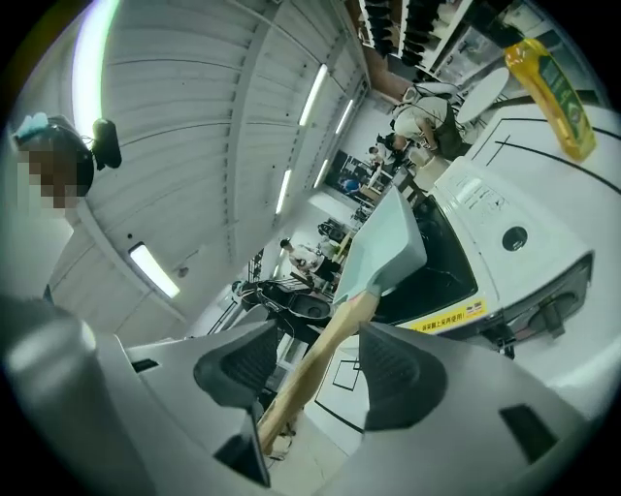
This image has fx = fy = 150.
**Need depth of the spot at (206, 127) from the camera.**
The depth of the spot at (206, 127) is 1.32 meters.

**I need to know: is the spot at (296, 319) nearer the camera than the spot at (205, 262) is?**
Yep.

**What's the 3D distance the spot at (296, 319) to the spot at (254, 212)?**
The direct distance between the spot at (296, 319) and the spot at (254, 212) works out to 3.20 meters.

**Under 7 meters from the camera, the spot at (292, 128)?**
Yep.

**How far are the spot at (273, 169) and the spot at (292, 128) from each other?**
The estimated distance from the spot at (292, 128) to the spot at (273, 169) is 1.12 meters.

